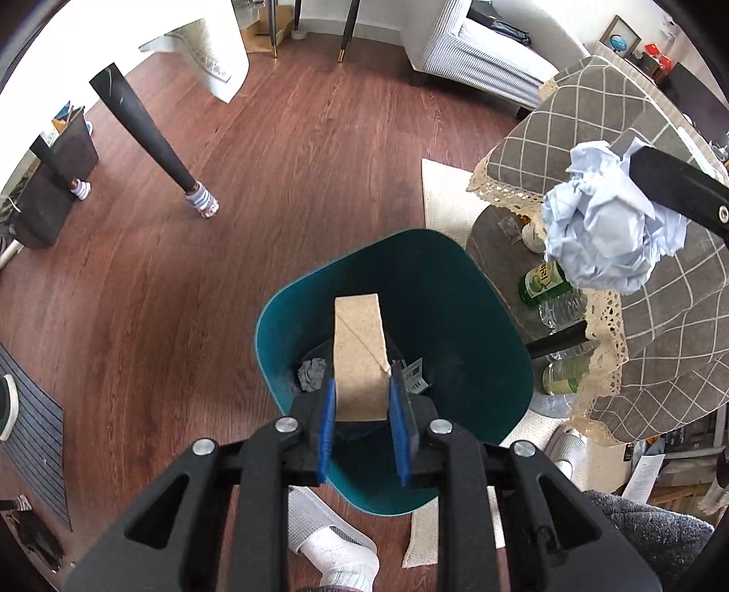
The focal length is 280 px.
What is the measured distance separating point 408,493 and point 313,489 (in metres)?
0.283

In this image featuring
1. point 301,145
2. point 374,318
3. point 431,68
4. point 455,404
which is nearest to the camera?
point 374,318

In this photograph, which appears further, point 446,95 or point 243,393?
point 446,95

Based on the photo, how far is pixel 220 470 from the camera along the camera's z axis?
0.060 meters

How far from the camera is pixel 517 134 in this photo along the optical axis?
0.837 ft

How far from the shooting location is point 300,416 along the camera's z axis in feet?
0.276

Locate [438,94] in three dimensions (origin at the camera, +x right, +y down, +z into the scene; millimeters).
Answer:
(307, -835, 866)

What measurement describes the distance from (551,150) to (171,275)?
66.2 centimetres

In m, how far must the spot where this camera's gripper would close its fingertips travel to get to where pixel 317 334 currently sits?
0.307

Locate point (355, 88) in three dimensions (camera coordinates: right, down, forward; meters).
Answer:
(-0.026, -0.755, 0.781)

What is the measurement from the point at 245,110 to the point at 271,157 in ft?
0.901

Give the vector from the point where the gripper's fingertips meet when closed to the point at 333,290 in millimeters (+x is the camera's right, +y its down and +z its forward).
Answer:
(-29, -46, 158)

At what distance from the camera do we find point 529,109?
82.9 centimetres

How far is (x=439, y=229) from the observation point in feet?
2.029

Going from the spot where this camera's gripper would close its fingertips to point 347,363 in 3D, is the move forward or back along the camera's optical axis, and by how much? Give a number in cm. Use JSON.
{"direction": "back", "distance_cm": 1.8}

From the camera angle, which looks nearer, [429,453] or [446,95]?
[429,453]

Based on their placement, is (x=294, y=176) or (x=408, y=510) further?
(x=294, y=176)

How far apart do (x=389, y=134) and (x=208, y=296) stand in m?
0.648

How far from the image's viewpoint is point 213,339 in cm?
45.8

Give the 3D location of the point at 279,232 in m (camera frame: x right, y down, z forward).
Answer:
(-0.170, -0.143, 0.549)

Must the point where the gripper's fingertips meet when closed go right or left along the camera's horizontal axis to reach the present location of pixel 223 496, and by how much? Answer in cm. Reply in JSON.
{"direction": "left", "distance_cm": 3.9}

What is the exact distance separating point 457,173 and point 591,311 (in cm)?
64.7

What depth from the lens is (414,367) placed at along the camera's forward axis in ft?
1.490

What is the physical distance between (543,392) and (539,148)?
387 millimetres

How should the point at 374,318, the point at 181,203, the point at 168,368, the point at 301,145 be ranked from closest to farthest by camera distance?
the point at 374,318, the point at 168,368, the point at 181,203, the point at 301,145

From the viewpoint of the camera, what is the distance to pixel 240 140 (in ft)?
2.026

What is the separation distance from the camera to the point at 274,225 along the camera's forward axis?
551 millimetres
